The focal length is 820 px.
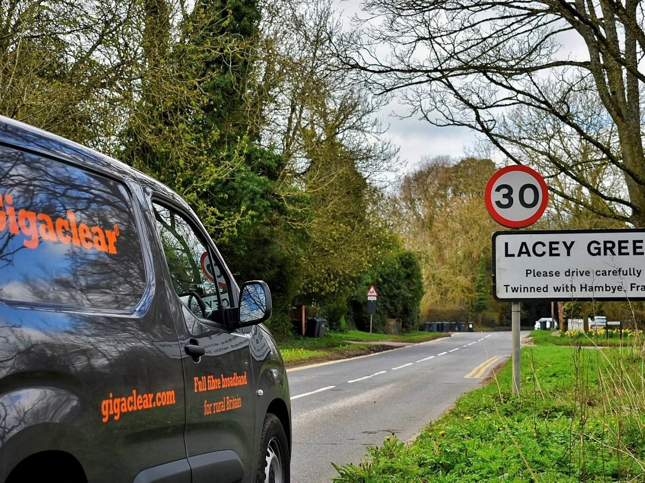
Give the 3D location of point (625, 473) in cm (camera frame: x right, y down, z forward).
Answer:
(201, 154, 541)

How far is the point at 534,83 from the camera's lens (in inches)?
451

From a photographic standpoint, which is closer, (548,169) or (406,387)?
(406,387)

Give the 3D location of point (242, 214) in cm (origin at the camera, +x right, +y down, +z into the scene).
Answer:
(-245, -82, 2492)

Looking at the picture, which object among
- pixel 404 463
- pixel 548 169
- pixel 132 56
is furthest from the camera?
pixel 548 169

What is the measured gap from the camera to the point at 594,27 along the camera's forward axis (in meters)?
10.5

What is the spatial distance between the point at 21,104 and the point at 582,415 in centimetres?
996

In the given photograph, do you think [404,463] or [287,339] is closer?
[404,463]

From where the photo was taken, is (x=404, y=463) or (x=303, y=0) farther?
(x=303, y=0)

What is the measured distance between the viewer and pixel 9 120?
2.74 meters

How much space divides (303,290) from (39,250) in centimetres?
3189

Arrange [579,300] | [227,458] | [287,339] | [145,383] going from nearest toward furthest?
[145,383] < [227,458] < [579,300] < [287,339]

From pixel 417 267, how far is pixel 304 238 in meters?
28.2

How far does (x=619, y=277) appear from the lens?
30.7 feet

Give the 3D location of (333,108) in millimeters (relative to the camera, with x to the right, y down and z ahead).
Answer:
(407, -4767, 29311)

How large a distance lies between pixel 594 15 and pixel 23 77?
934cm

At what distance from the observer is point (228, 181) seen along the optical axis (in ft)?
83.8

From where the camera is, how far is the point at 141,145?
17142 mm

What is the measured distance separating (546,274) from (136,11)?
9364 mm

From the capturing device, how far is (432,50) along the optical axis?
38.0 feet

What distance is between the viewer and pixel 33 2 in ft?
44.4

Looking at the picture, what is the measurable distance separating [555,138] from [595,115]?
25.6ft

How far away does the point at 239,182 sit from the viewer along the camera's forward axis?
25293 millimetres
